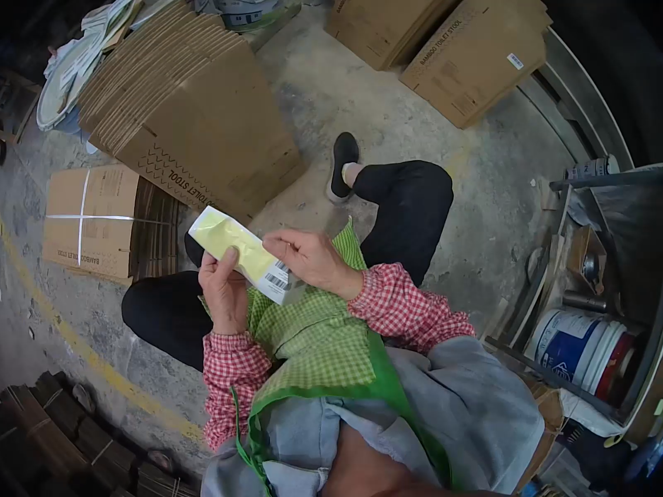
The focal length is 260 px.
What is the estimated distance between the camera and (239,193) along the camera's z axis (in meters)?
0.649

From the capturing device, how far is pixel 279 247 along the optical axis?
31.4 centimetres

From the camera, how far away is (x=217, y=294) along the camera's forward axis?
326 millimetres

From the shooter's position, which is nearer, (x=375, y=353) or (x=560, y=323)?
(x=375, y=353)

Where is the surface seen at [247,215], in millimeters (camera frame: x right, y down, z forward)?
(-264, -104, 771)

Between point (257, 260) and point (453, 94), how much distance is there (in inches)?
36.00

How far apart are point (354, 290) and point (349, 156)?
0.570m

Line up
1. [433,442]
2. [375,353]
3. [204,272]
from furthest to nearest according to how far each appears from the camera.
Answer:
1. [204,272]
2. [375,353]
3. [433,442]

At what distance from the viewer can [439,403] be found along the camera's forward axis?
0.621 ft

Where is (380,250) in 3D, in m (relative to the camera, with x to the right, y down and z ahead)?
(0.091, 0.004, 0.461)

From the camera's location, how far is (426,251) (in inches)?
17.32

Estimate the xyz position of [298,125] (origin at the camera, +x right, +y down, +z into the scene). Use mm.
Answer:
(-111, -420, 791)

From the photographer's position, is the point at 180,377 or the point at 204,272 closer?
the point at 204,272

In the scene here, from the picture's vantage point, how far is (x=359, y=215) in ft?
2.773

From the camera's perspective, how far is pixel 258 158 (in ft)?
1.990

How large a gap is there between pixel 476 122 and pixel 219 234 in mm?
1086

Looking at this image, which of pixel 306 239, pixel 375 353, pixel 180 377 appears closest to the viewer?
pixel 375 353

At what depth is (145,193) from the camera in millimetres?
561

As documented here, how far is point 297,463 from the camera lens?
0.163m

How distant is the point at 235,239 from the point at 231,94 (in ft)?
1.000

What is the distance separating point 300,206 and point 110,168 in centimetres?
62.2

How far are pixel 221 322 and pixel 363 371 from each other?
0.697 ft
